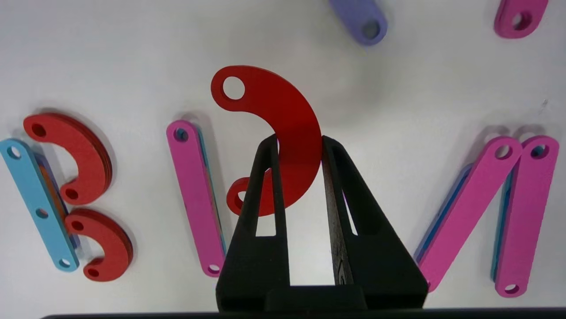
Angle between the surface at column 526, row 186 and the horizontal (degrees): 1°
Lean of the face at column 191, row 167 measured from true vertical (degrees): 87°
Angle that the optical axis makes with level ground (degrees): 66°
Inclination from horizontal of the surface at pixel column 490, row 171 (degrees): 3°
